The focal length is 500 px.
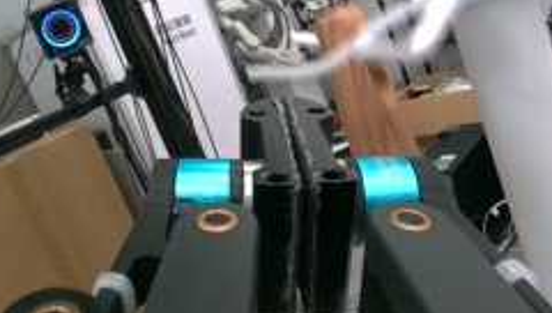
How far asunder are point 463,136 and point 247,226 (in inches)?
73.42

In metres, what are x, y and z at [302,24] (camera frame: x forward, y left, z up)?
(3.108, -0.160, 0.831)

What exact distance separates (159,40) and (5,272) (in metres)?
1.050

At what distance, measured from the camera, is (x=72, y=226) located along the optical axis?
1.953 meters

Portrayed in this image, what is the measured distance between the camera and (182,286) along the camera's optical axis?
0.187ft

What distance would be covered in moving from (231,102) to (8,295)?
1.328 m

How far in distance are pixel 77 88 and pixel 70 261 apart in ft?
3.029

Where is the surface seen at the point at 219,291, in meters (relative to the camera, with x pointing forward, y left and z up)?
(0.056, 0.006, -0.015)

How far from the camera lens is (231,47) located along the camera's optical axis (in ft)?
9.067

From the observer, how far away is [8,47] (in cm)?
256.9

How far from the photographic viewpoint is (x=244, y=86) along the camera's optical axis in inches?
114.07

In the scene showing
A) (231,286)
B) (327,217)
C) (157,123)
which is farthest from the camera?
(157,123)

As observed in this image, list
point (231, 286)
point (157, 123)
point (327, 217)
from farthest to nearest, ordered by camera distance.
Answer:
1. point (157, 123)
2. point (327, 217)
3. point (231, 286)

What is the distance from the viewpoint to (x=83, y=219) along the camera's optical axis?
6.533 feet

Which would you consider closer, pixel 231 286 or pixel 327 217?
pixel 231 286

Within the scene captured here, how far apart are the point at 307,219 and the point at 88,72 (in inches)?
52.74

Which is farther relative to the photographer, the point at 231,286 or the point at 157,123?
the point at 157,123

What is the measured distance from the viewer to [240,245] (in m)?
0.065

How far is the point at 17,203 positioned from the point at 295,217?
1.992 metres

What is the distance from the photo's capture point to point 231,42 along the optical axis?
2.760m

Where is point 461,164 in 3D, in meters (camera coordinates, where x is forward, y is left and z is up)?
(1.654, -0.584, -0.022)

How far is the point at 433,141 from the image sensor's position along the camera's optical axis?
1877 mm
